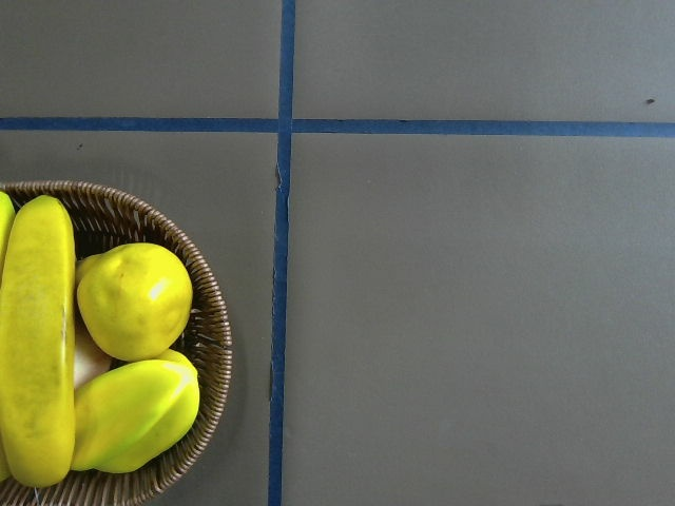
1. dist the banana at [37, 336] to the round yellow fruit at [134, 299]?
Approx. 5.5cm
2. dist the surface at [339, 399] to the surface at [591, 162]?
Approx. 24.7cm
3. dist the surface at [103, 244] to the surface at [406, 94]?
Approx. 24.7cm
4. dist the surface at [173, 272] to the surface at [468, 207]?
Approx. 20.7cm
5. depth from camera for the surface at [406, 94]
Approx. 35.1cm
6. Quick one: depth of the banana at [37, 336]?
Approx. 27.5cm
